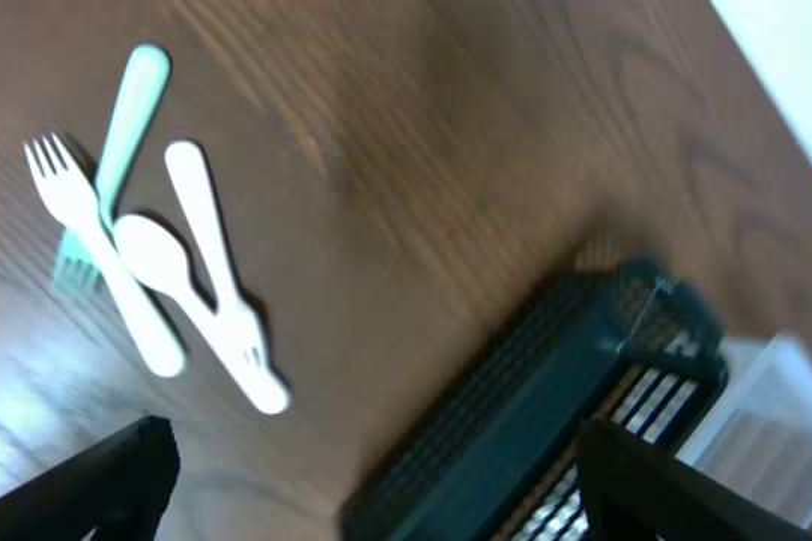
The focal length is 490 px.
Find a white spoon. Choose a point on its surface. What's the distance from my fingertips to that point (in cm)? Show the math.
Where the fingertips would meet: pixel (365, 444), depth ≈ 9.5 cm
White spoon: pixel (148, 245), depth ≈ 29.9 cm
Forward = object depth − fingertip depth = 29.9 − 9.5 = 20.4 cm
Right of the fingertips ≈ -13.6 cm
Down from the fingertips ≈ -5.0 cm
Straight-line distance = √(forward² + right² + down²) = √(20.4² + (-13.6)² + (-5.0)²) = 25.0 cm
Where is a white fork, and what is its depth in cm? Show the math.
Pixel: (63, 188)
Edge pixels: (37, 141), (169, 376)
Span in pixels = √((169 − 37)² + (376 − 141)²) = 270 px
Real span ≈ 16.0 cm
Distance from the camera = focal length × real span / span in pixels = 490 × 16.0 / 270 = 29.0 cm
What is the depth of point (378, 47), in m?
0.340
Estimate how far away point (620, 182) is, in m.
0.404
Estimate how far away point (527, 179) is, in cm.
38.0
